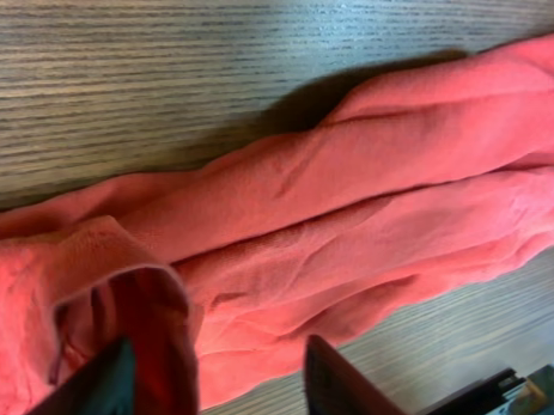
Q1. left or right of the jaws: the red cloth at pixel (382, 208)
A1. Right.

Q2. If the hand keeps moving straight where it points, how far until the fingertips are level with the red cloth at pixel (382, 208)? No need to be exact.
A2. 9 cm.

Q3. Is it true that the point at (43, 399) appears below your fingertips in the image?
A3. Yes.

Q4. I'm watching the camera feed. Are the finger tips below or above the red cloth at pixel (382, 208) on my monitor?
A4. Below.

